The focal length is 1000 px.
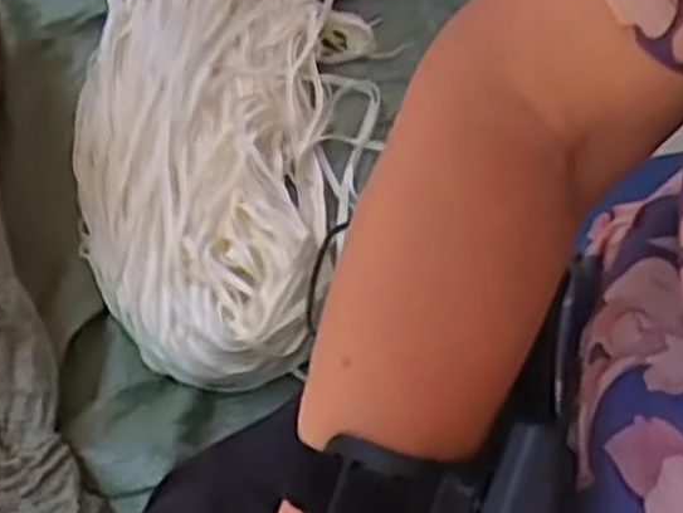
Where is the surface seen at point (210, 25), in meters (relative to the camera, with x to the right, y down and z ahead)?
(-0.126, -0.222, 0.961)

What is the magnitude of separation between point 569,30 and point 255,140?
1.997 feet

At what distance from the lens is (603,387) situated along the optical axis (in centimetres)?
37.1

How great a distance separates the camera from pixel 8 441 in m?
0.697

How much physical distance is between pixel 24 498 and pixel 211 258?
23.3 cm

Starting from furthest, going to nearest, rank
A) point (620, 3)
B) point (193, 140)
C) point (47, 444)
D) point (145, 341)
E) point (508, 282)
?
point (193, 140), point (145, 341), point (47, 444), point (508, 282), point (620, 3)

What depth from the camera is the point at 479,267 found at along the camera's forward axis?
12.80 inches

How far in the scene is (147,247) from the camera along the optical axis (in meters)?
0.828

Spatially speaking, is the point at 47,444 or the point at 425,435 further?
the point at 47,444

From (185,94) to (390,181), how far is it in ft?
2.086

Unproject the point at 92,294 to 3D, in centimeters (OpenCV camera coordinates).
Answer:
(-20.8, 3.2, 84.3)

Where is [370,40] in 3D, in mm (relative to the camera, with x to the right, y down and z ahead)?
(29, -217, 1003)

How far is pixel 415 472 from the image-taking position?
327 mm

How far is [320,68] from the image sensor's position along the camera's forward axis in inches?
38.18

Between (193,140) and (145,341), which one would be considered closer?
(145,341)

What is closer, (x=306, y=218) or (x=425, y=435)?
(x=425, y=435)

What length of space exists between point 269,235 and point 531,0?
0.539 m

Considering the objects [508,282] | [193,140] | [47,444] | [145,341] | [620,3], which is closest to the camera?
[620,3]

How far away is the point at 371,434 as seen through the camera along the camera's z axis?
33.1cm

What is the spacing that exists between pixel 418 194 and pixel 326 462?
3.63 inches

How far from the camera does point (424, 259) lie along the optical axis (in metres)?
0.324

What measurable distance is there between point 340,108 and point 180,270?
0.244 meters

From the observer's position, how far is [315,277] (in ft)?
2.626
